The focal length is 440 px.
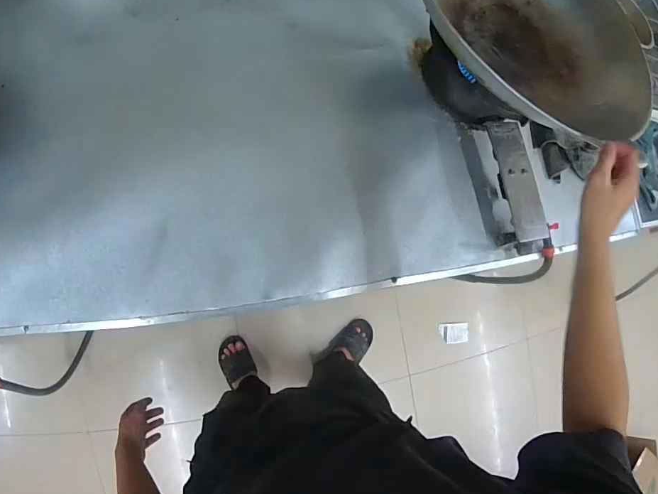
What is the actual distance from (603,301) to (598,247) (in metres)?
0.063

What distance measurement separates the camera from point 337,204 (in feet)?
2.474

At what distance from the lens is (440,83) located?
85.9cm

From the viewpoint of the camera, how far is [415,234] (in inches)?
30.45

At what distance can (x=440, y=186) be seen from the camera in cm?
81.1

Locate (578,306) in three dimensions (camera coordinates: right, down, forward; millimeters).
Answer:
(290, 71, 448)

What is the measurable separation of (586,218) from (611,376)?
18.4cm

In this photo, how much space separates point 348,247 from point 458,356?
1.170m

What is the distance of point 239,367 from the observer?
1.373m

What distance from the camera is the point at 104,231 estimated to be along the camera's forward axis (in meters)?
0.636

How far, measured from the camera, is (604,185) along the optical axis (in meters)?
0.437

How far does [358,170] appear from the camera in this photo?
30.80 inches

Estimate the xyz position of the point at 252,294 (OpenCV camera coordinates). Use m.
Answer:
(-0.120, 0.075, 0.679)

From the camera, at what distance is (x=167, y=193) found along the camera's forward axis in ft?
2.262

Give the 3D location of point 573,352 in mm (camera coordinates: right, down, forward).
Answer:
(284, 124, 444)
